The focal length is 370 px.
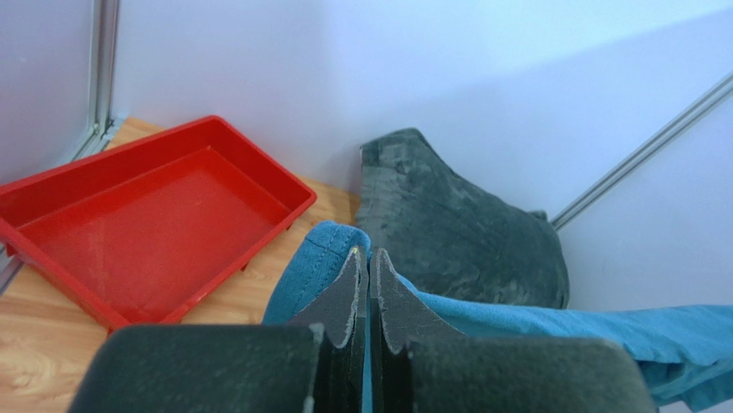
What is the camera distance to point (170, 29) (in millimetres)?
681

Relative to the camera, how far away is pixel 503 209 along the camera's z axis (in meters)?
0.918

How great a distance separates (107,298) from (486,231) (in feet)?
2.358

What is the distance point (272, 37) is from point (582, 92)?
0.691m

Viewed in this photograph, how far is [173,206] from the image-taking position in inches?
26.97

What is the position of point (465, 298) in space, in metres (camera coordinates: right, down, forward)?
(0.209, 0.200, 0.832)

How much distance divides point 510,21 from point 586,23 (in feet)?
0.520

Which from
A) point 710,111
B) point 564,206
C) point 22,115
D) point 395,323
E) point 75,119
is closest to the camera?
point 395,323

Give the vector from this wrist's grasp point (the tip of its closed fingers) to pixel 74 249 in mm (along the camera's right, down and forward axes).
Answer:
(-446, 42, 401)

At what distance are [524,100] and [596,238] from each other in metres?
0.483

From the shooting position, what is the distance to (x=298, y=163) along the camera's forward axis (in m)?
0.915

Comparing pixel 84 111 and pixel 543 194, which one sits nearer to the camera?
pixel 84 111

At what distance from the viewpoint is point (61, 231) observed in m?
0.560

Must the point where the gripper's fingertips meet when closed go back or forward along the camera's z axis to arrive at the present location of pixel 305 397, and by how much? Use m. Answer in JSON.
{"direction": "back", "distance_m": 0.118}

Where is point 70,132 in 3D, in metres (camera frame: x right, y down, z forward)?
(-0.570, -0.145, 0.691)

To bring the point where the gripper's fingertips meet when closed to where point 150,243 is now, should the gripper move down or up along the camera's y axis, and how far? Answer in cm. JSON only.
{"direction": "down", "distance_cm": 3.9}

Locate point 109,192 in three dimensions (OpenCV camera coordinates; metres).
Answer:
(-0.458, -0.031, 0.640)

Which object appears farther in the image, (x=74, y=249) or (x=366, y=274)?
(x=74, y=249)

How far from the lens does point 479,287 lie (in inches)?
32.96

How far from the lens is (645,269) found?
916 mm

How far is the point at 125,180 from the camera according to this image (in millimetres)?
666

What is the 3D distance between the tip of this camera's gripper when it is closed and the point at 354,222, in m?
0.682

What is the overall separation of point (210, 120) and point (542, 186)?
87.3cm

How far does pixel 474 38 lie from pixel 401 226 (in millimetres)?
407

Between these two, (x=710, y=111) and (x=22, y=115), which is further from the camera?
(x=710, y=111)

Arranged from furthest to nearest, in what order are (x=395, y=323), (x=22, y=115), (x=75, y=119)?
(x=75, y=119) > (x=22, y=115) > (x=395, y=323)

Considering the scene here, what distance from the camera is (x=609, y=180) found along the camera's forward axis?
1026 mm
